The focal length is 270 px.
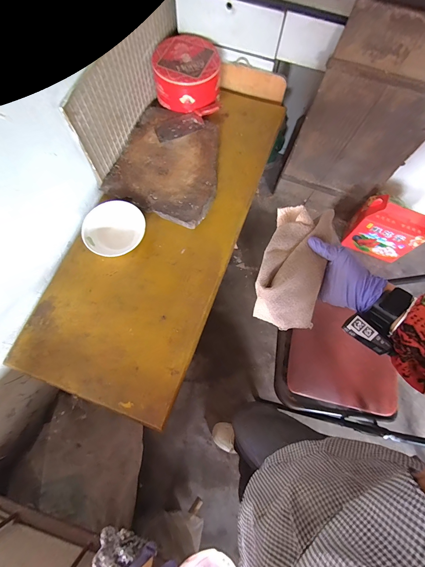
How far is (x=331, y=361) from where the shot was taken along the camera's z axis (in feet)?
2.787

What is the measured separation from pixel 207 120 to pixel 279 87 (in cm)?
33.0

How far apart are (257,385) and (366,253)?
0.875 meters

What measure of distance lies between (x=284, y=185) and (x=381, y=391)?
1039 mm

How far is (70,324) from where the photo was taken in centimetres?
79.7

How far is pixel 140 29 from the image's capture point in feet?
2.881

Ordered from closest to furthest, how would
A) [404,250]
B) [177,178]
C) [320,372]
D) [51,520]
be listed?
[51,520]
[320,372]
[177,178]
[404,250]

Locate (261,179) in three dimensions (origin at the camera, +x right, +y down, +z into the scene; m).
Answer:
(0.277, -0.579, 1.492)

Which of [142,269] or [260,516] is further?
[142,269]

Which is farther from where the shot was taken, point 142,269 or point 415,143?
point 415,143

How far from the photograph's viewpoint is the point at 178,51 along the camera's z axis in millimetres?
957

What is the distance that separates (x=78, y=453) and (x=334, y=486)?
904 millimetres

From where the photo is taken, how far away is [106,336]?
0.792 m

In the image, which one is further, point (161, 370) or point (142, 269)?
point (142, 269)

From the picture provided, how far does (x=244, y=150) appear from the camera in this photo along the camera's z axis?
3.332 feet

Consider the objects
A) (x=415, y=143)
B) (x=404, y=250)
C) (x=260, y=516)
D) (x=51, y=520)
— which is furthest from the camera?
(x=404, y=250)

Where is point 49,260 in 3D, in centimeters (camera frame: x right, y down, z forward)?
(-52.0, -7.2, 84.8)

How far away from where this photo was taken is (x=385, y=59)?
34.15 inches

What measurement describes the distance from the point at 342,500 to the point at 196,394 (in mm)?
893

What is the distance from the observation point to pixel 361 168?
1184 mm

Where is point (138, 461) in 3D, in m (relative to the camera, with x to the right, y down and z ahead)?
(-0.276, 0.661, 0.992)

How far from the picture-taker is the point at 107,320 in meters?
0.804
